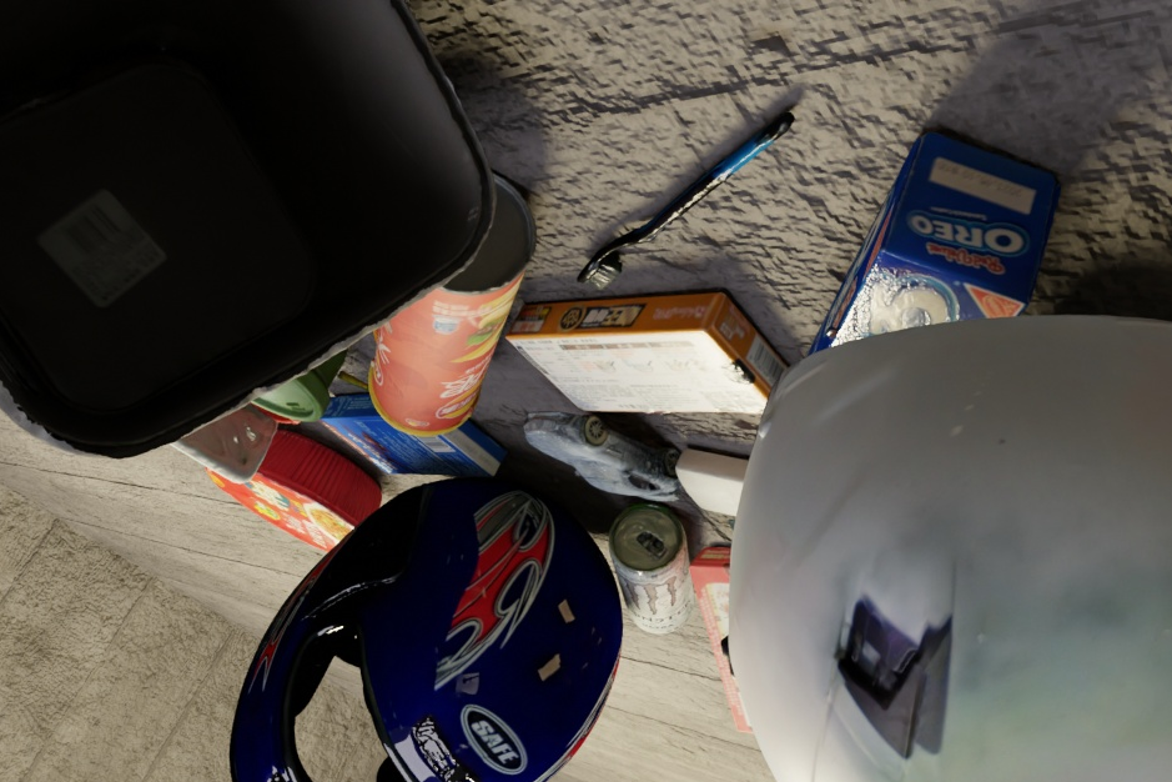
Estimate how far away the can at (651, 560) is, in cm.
89.4
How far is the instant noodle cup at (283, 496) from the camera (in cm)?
113.3
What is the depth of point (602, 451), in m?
0.719
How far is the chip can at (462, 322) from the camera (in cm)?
63.8
